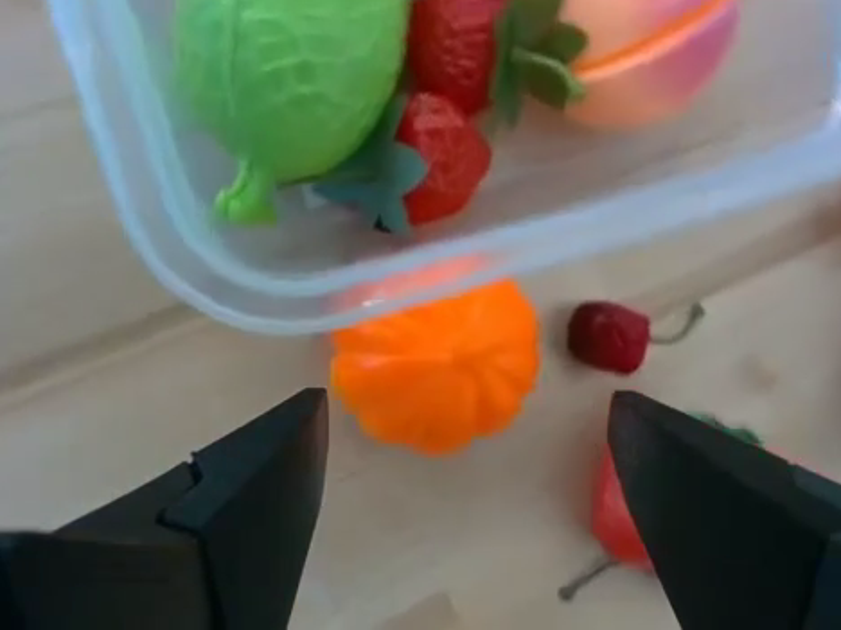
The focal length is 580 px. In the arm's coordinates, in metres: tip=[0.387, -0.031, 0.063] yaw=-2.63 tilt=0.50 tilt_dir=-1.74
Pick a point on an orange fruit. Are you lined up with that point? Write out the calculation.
Orange fruit: at (435, 365)
Spot straight below the gripper: (434, 402)
Gap right in the picture ≈ -0.001 m
Gap up in the picture ≈ 0.009 m
Picture right, in the arm's axes = (cos(yaw), sin(yaw)) = (cos(-2.63), sin(-2.63)) = (-0.872, -0.490)
Picture up, in the arm's axes = (-sin(yaw), cos(yaw)) = (0.490, -0.872)
Move = gap right × picture right + gap up × picture up = -0.001 × (-0.872, -0.490) + 0.009 × (0.490, -0.872) = (0.005, -0.007) m
New position = tip + move = (0.387, -0.031) + (0.005, -0.007) = (0.392, -0.038) m
Distance to move = √(0.005² + (-0.007)²) = 0.009 m
Lined up (within 0.02 m)? 0.009 < 0.02, so yes
